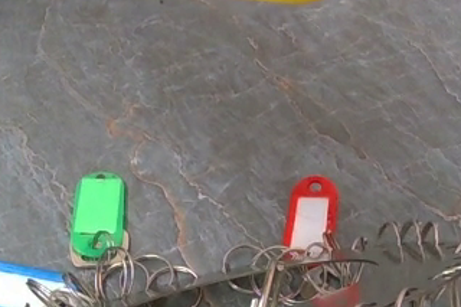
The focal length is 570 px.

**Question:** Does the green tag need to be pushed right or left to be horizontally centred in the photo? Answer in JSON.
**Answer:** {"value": "right"}

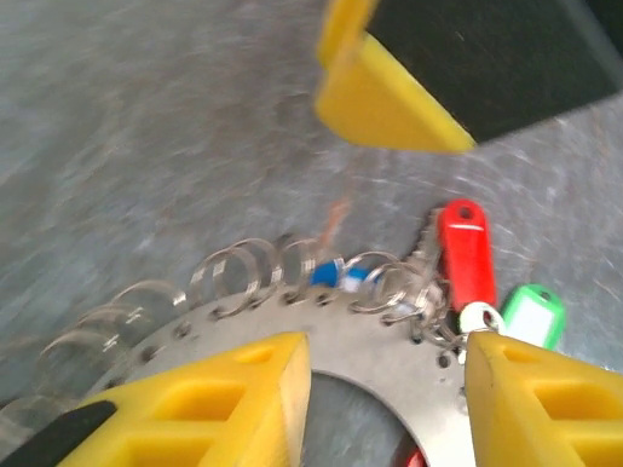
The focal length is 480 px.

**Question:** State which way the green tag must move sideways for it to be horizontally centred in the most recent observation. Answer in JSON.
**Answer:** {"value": "left"}

